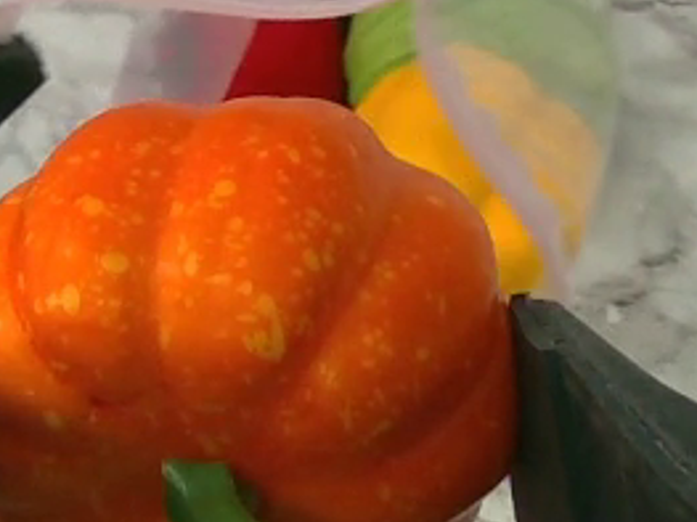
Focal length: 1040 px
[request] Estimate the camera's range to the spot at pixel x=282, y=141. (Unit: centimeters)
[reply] roughly 12.1 centimeters
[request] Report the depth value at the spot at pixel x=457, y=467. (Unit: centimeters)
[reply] roughly 12.6 centimeters
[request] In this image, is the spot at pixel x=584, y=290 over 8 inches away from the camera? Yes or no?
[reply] yes
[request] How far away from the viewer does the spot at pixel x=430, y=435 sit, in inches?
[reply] roughly 4.9 inches
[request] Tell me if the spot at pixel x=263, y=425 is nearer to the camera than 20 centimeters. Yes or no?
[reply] yes
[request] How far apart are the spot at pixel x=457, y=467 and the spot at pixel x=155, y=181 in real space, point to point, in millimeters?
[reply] roughly 49 millimeters
